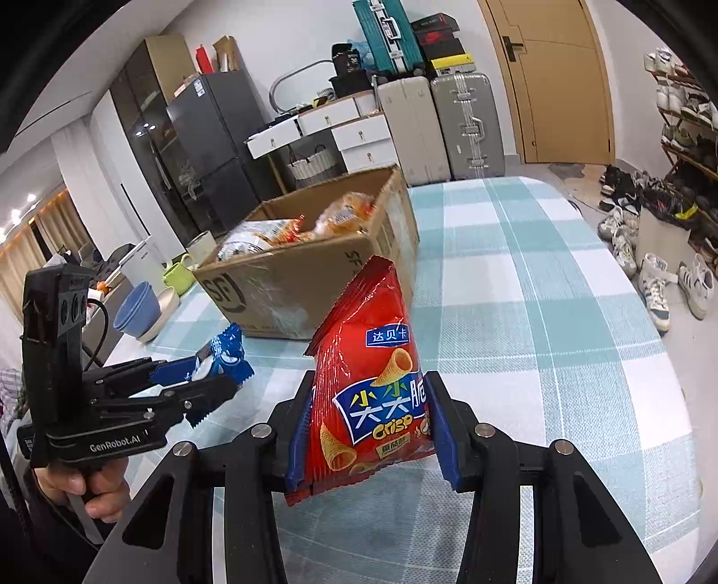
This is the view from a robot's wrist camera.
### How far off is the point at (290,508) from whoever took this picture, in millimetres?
147 millimetres

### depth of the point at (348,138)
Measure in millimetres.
1483 millimetres

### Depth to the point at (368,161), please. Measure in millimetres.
1588 millimetres

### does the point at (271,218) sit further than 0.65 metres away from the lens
nope

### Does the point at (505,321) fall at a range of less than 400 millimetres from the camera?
yep

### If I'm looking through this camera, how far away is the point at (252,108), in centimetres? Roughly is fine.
165 centimetres

